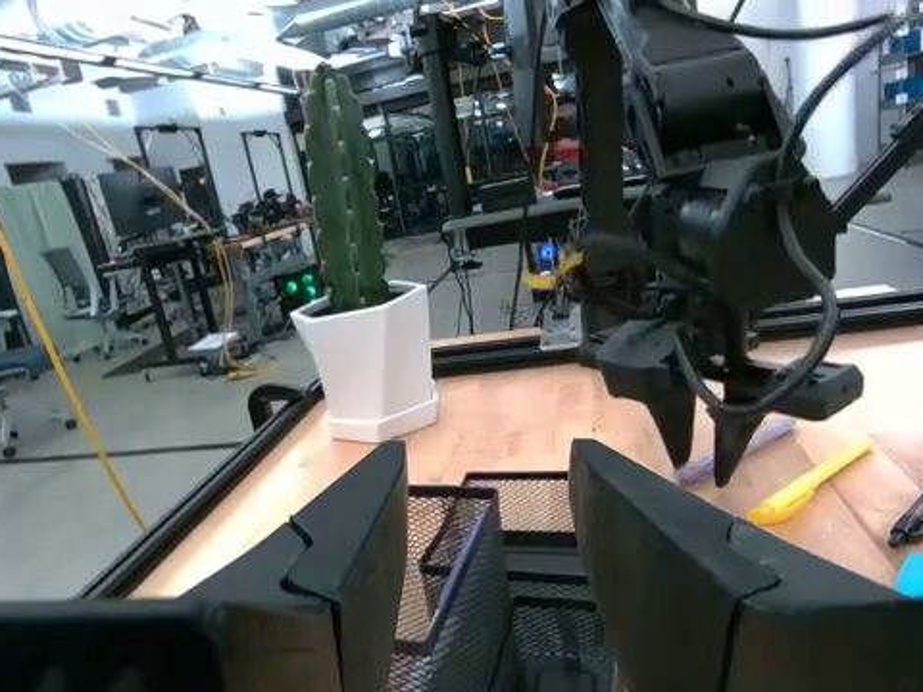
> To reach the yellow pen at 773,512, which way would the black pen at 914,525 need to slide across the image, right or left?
left
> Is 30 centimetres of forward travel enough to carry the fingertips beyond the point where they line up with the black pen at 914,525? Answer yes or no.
yes
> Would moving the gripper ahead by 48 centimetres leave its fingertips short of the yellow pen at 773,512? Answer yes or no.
no
